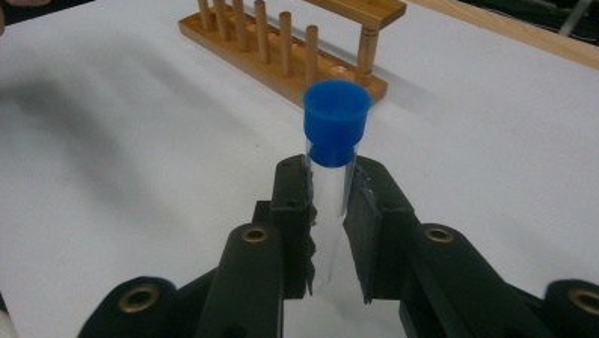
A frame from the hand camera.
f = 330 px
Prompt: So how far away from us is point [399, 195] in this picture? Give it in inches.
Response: 3

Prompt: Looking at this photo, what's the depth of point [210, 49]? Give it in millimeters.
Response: 350

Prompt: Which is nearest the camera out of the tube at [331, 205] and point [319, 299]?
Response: tube at [331, 205]

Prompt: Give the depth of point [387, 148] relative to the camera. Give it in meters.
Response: 0.27

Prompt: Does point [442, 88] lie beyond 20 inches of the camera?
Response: No

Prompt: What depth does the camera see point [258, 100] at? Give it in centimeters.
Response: 30

